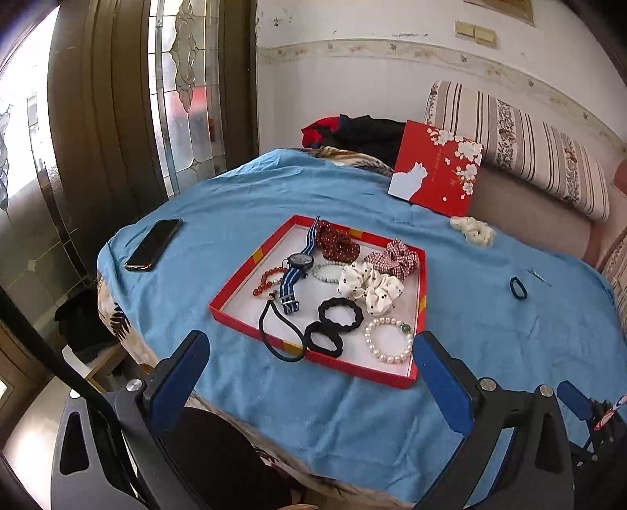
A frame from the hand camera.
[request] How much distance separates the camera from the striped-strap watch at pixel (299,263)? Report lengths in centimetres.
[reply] 37.1 cm
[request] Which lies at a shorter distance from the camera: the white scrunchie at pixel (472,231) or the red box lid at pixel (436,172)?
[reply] the white scrunchie
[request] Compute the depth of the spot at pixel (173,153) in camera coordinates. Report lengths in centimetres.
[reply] 82.8 cm
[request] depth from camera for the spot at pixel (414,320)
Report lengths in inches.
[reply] 12.3 in
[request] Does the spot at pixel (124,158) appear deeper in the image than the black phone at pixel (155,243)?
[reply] yes
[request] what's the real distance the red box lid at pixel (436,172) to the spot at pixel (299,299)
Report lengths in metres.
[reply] 0.520 m
